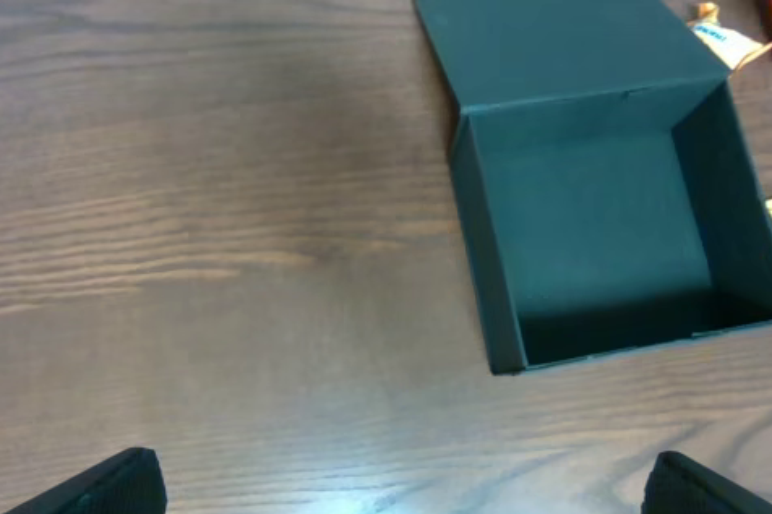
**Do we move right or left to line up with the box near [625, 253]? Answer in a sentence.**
In this image, the box near [625, 253] sits on the gripper's right.

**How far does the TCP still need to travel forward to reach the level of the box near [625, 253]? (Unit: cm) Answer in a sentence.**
The along-axis distance from the fingertips to the box near [625, 253] works out to 33.3 centimeters.

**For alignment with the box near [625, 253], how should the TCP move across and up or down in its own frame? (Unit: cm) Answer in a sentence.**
The in-plane displacement from the gripper axis to the box near [625, 253] amounts to 18.6 centimeters right and 9.0 centimeters down.

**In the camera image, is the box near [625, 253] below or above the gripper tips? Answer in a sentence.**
In the camera image, the box near [625, 253] is above the gripper tips.

